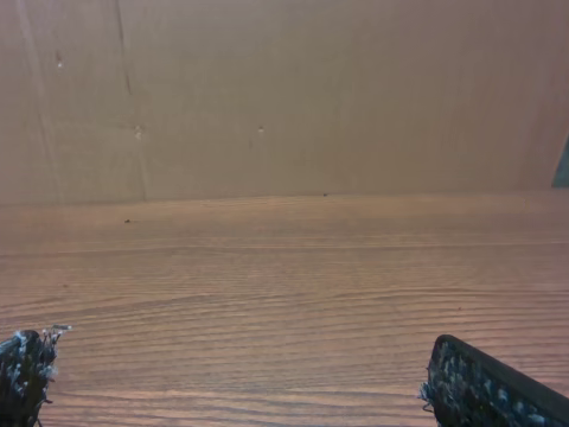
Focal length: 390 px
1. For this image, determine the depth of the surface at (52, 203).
62 cm
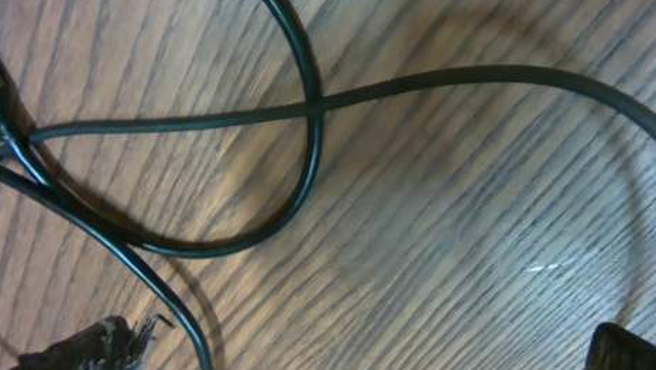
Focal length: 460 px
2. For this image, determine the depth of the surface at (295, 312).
17 cm
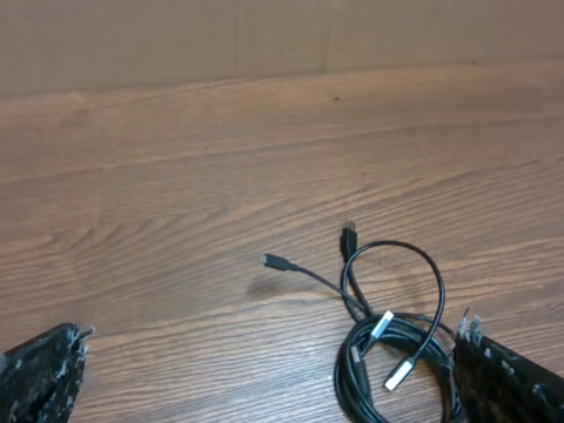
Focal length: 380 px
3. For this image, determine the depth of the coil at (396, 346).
35 cm
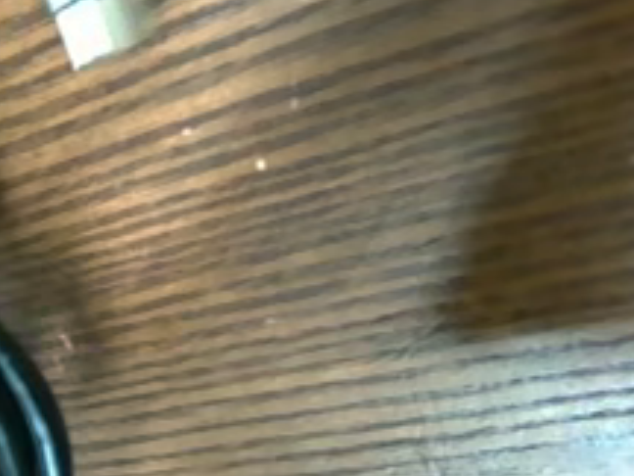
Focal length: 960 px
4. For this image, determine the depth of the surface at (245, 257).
12 cm
